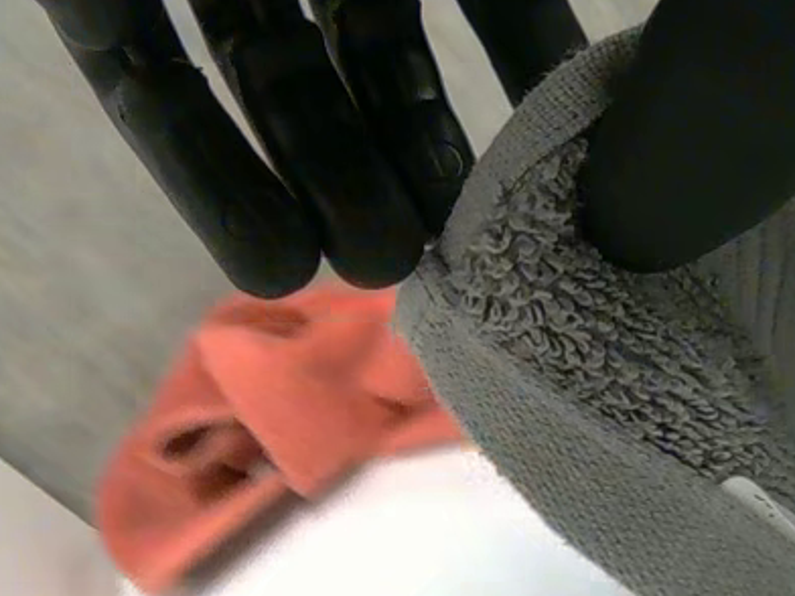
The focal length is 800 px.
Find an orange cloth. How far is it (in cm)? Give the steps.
Location: (286, 392)
Endpoints: (201, 325), (288, 494)
Span in the image = √((288 - 201)² + (494 - 325)²) = 190 px
Real span ≈ 11.1 cm
Depth = focal length · real span / span in the image = 800 · 11.1 / 190 = 46.7 cm
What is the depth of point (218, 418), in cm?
44.4
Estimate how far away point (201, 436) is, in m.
0.457
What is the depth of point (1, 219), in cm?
54.5
